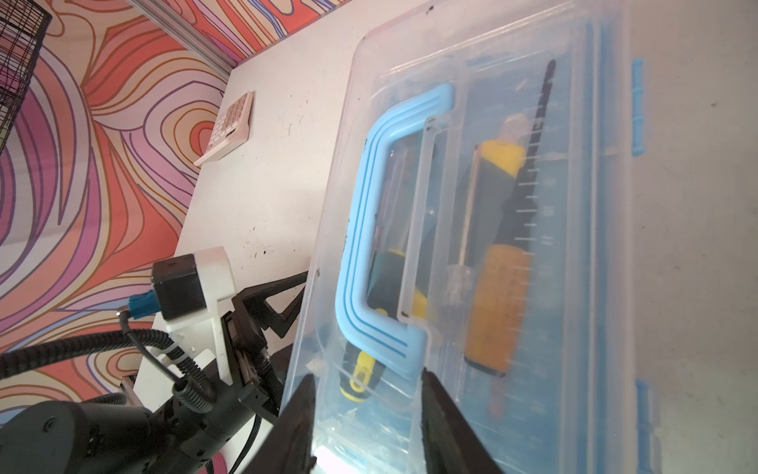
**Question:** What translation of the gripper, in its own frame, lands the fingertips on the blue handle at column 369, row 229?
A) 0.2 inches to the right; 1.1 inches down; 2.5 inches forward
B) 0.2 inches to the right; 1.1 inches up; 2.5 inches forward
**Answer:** B

